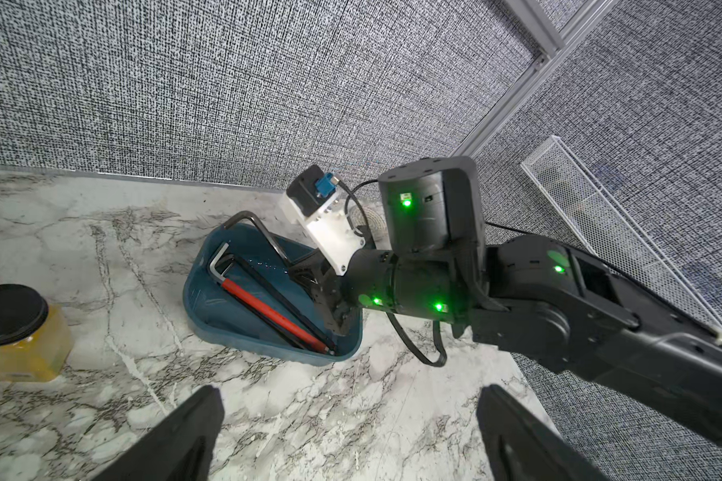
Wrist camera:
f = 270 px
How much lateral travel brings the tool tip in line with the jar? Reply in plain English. Just about 24.2 centimetres to the left.
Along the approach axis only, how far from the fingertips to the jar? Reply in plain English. 9.1 centimetres from the fingertips.
